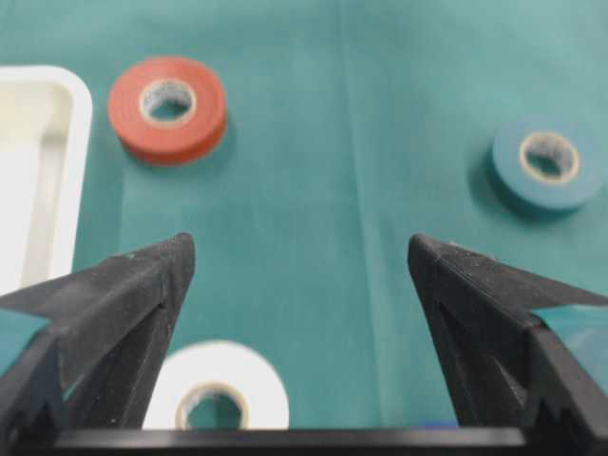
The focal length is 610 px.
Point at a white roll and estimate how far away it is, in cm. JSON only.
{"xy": [203, 370], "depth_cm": 31.7}
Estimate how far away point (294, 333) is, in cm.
34.5
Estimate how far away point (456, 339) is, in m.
0.137
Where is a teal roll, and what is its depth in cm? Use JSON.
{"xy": [547, 161], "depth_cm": 39.2}
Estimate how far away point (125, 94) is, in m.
0.394
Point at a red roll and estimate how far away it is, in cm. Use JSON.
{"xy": [180, 81], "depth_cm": 40.1}
